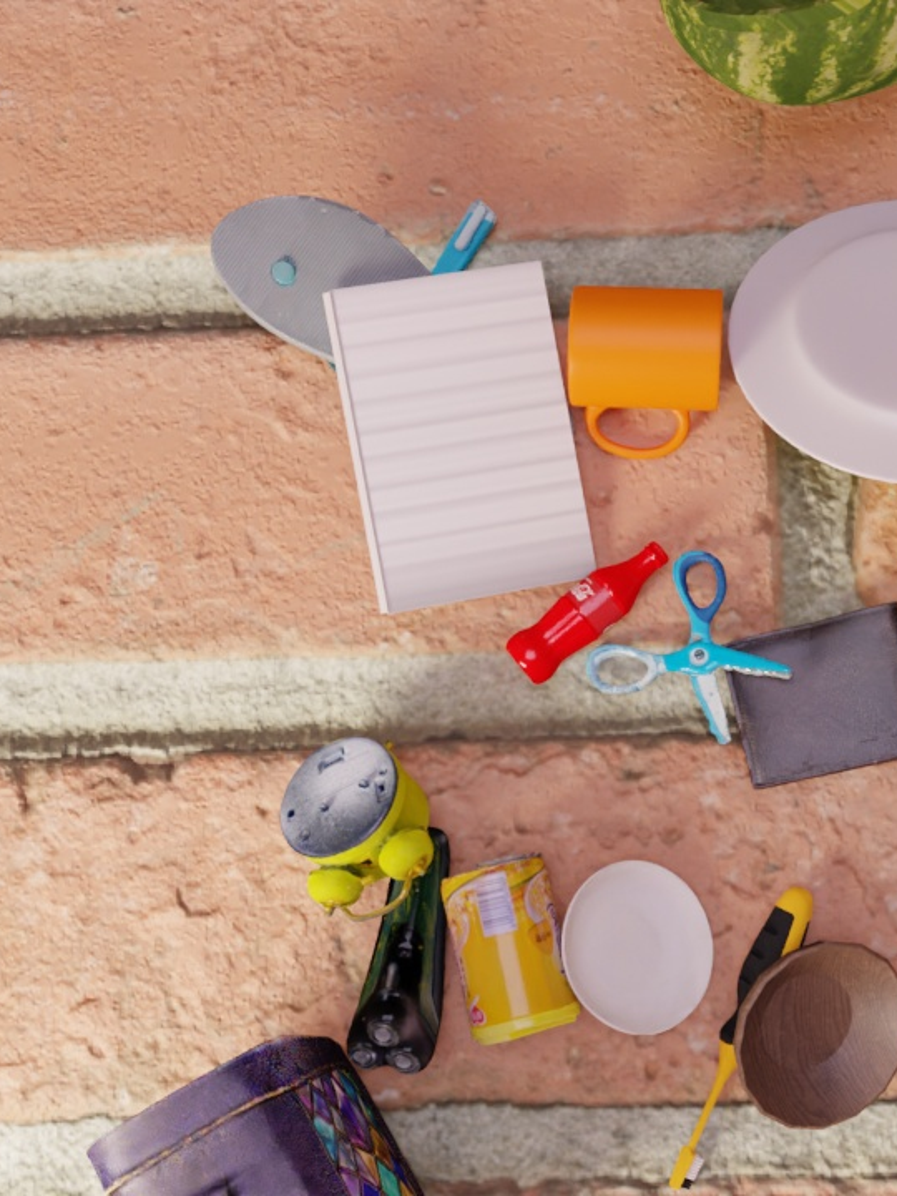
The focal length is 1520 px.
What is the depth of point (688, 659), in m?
0.970
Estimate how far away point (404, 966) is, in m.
0.910
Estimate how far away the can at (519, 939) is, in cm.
93.0
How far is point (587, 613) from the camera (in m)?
0.964
